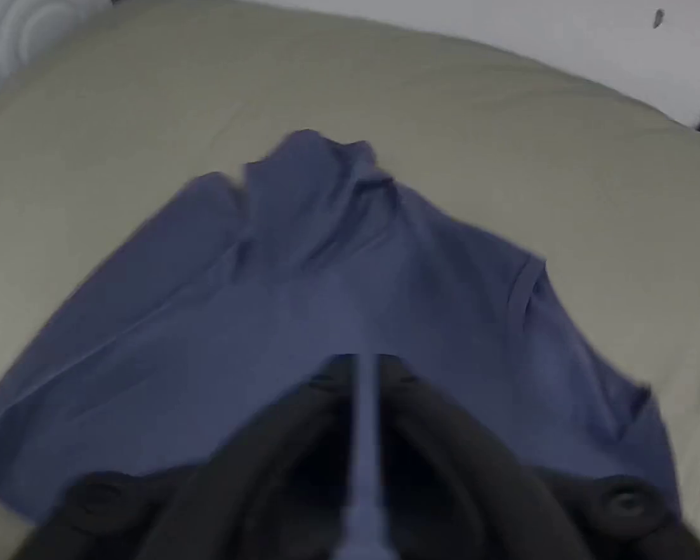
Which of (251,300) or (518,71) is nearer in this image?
(251,300)

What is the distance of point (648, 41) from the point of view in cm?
44.3

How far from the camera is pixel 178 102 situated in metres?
0.458

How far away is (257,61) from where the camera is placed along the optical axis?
0.518 meters

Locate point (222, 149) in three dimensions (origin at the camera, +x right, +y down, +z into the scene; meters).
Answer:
(-0.159, -0.154, 0.405)

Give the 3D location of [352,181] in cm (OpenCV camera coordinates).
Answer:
(0.2, -10.1, 36.0)

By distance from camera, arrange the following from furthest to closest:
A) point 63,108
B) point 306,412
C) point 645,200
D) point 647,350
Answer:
point 63,108
point 645,200
point 647,350
point 306,412

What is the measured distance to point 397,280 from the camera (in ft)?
1.062

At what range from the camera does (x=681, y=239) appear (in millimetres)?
343

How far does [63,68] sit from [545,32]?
1.068 m

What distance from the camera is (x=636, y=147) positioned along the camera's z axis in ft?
1.415

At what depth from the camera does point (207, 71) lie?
504 millimetres

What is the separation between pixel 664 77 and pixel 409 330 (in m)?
0.784

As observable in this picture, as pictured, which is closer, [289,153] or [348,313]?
[348,313]

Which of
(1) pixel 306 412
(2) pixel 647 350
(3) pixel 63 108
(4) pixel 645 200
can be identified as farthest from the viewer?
(3) pixel 63 108

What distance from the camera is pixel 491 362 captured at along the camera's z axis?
0.943 feet

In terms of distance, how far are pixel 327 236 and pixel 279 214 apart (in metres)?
0.058

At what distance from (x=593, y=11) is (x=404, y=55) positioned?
1.371 feet

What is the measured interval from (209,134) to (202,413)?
0.337 m

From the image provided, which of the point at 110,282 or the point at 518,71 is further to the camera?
the point at 518,71

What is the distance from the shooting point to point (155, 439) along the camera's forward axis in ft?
0.831

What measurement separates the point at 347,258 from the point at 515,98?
39.6 cm

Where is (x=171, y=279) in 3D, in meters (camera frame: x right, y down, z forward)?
(-0.169, 0.006, 0.320)
